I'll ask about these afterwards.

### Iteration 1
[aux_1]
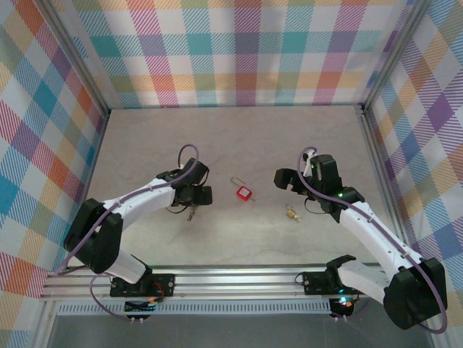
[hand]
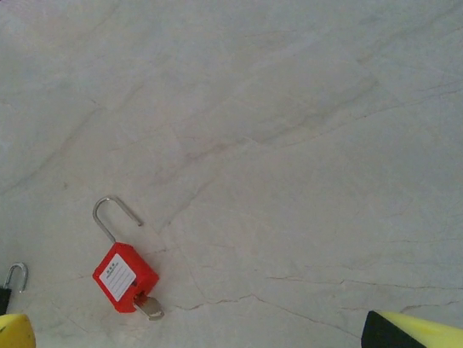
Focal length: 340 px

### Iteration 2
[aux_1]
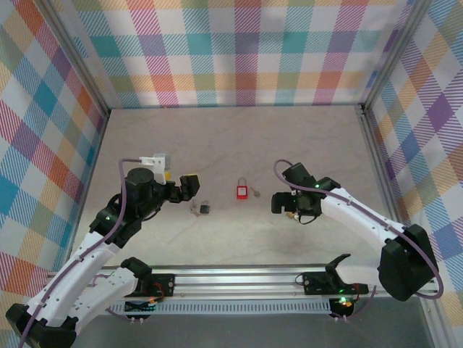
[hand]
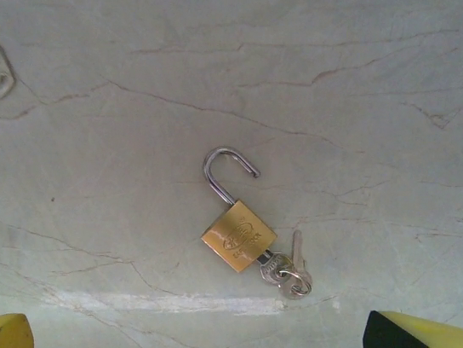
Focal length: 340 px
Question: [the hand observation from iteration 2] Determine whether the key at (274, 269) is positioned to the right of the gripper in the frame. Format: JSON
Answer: {"value": true}

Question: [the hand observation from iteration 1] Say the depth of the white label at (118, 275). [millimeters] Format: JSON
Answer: {"value_mm": 272}

